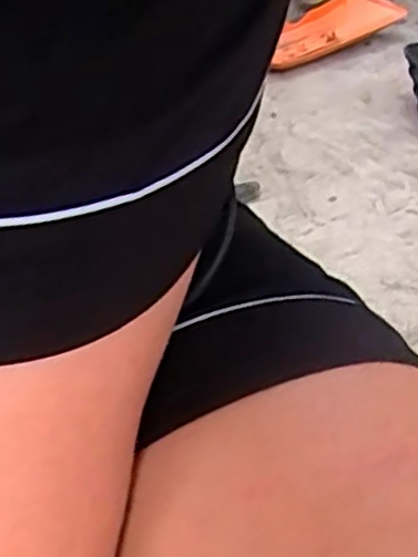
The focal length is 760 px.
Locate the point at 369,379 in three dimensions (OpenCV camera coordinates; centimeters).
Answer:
(5.1, 3.2, 23.8)

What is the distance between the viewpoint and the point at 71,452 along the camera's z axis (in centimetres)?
21.5

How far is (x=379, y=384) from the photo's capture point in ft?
0.78

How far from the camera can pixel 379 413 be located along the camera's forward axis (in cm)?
22.3

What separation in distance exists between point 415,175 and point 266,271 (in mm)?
898

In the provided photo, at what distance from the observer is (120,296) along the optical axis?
0.22 meters

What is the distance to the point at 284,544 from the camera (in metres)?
0.20

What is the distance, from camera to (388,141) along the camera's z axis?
1233 mm

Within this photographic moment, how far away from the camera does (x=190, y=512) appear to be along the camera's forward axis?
224mm

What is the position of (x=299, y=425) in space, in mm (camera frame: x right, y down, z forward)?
(27, 44, 222)

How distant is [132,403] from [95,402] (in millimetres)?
18

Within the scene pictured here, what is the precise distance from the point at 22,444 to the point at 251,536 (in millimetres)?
67

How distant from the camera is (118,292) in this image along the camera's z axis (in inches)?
8.77

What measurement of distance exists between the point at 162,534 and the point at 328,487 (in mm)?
55

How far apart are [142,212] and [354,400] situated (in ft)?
0.28

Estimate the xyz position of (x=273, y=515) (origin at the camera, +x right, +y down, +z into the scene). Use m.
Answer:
(0.018, 0.066, 0.208)

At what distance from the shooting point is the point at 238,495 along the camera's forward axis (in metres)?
0.22
